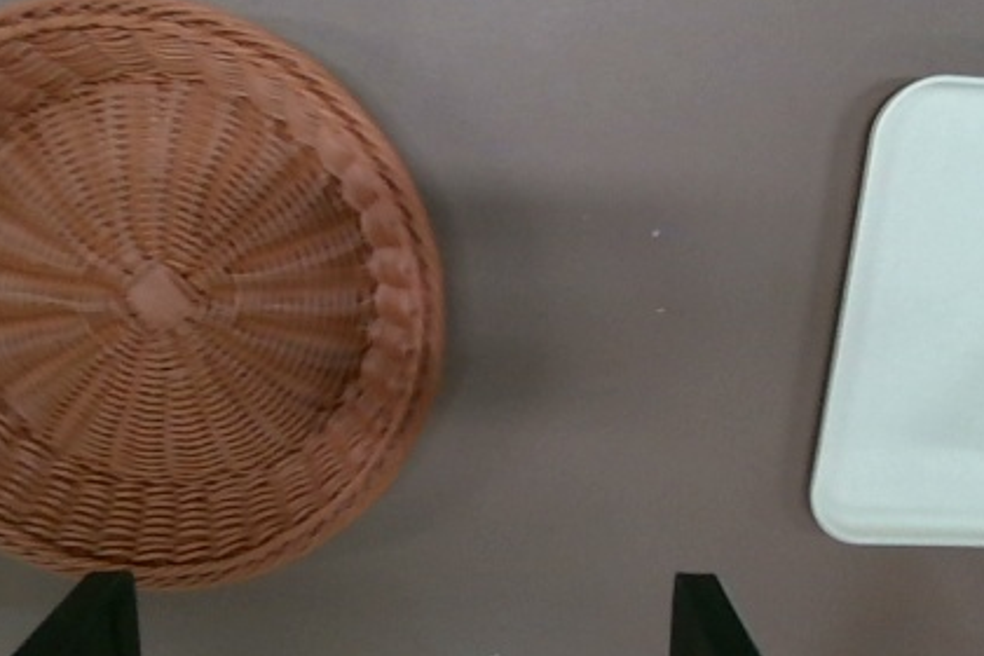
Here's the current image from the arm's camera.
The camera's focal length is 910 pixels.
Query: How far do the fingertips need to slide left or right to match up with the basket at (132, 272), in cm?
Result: left by 16.5 cm
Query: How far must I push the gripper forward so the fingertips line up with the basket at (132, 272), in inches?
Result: roughly 12.2 in
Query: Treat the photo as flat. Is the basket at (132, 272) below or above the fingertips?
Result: above
